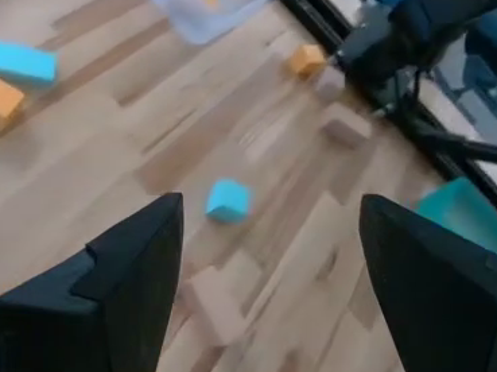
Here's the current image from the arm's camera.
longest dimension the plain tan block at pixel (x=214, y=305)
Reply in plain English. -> I make the plain tan block at pixel (x=214, y=305) about 63 mm.
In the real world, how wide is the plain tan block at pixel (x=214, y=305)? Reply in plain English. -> About 36 mm.
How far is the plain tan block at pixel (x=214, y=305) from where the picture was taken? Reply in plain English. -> Roughly 373 mm.
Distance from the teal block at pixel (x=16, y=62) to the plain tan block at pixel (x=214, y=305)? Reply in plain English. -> About 275 mm.
